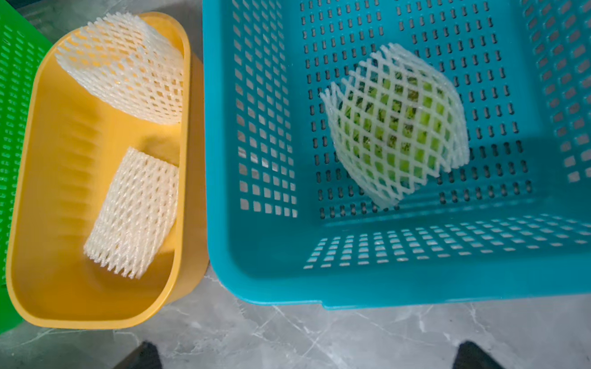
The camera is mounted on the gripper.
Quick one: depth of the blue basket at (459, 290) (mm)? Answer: Its depth is about 136 millimeters.
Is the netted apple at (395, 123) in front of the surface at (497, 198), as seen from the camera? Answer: yes
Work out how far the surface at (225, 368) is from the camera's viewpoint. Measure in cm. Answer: Somewhere near 25.9 centimeters.
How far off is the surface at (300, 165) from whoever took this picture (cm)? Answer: I'd estimate 26.9 centimeters.
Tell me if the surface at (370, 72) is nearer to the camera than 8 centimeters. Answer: no
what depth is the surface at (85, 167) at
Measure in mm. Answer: Close to 315 millimeters.
